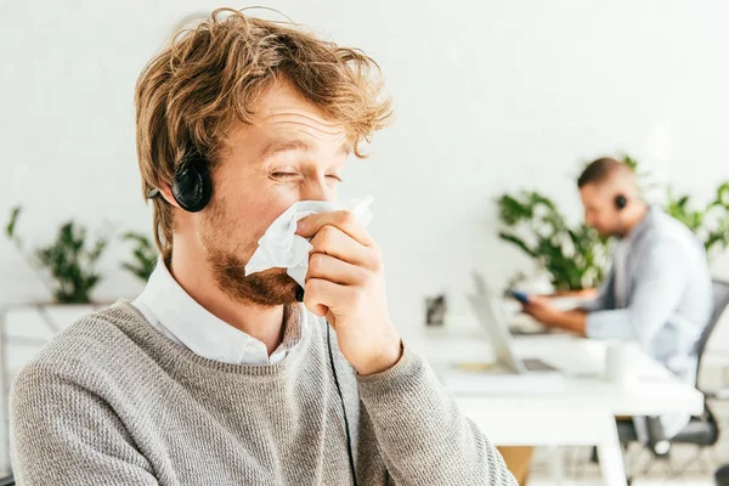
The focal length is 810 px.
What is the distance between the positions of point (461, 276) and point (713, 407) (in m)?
1.41

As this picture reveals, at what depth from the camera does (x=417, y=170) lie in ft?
14.4

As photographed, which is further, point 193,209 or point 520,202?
point 520,202

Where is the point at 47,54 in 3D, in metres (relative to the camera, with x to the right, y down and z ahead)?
(-1.66, -0.99, 4.23)

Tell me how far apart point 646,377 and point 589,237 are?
197 centimetres

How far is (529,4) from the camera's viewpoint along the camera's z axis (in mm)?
4301

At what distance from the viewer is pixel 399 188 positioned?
439cm

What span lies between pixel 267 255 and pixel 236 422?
0.22 meters

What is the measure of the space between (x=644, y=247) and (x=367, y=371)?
230cm

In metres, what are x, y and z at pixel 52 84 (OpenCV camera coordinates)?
(-1.64, -0.83, 4.24)

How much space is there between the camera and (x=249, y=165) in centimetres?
112

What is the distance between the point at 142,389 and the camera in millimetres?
982

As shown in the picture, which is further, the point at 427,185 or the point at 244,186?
the point at 427,185

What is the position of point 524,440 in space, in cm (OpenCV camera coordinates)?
(39, 49, 199)

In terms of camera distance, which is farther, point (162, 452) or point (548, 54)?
point (548, 54)

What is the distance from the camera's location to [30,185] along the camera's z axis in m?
4.25

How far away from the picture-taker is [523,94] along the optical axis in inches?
170

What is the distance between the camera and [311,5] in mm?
4316

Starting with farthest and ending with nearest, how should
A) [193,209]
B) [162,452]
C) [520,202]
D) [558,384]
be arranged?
[520,202] → [558,384] → [193,209] → [162,452]

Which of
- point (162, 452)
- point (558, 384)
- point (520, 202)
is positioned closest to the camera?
point (162, 452)

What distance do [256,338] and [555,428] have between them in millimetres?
1080

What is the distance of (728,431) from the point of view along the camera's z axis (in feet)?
13.1

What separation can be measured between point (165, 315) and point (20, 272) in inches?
139
